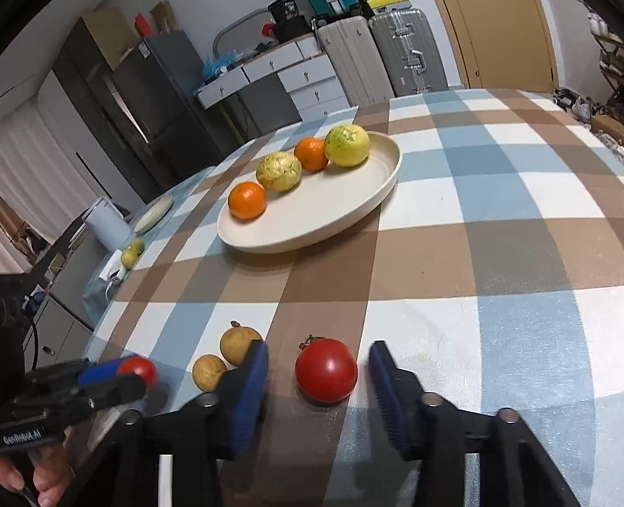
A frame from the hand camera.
What's the camera's distance to the surface at 246,197?
Options: 27.2 cm | 56.0 cm
=> 27.2 cm
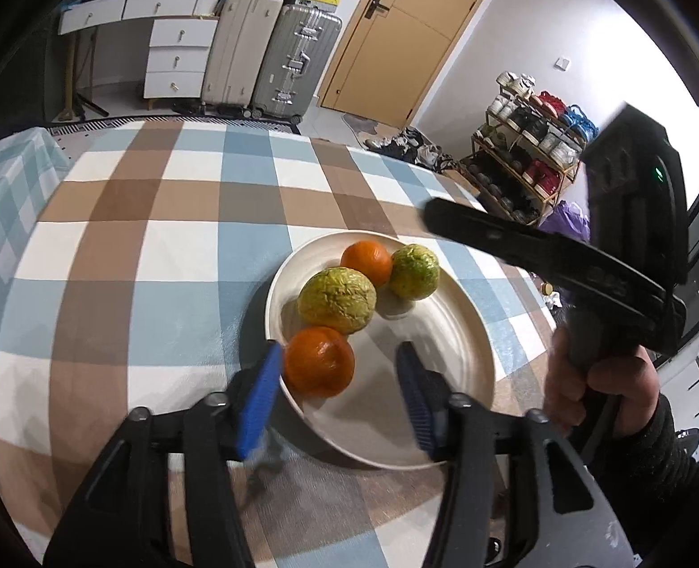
What's the camera's distance to the surface at 381,393?
Options: 9.8 cm | 18.6 cm | 35.4 cm
=> 18.6 cm
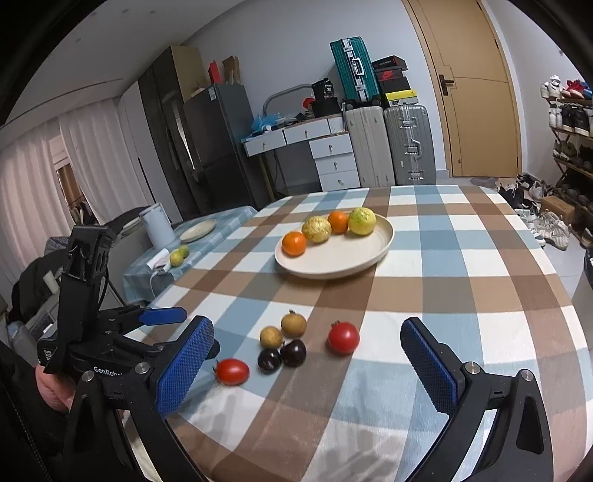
What's the camera's distance to the surface at 191,205?
Options: 1083.0 cm | 265.5 cm | 536.2 cm
=> 265.5 cm
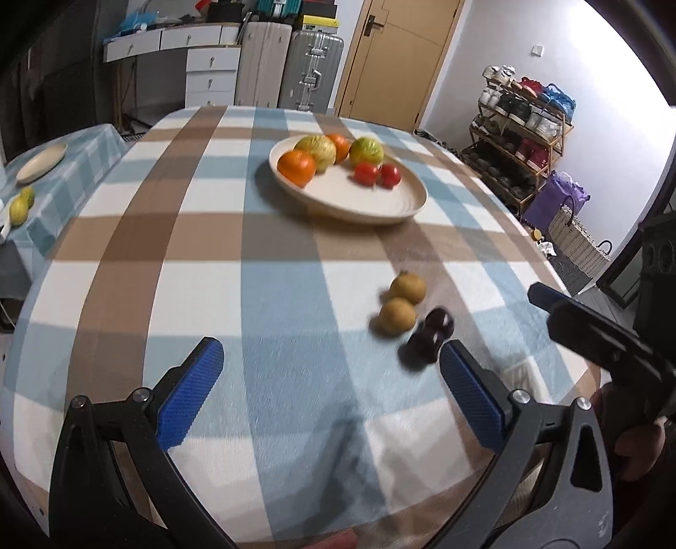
What's the camera's distance to the surface at 397,118?
Options: 231.8 cm | 1251.6 cm | 406.7 cm | 713.5 cm
=> 231.8 cm
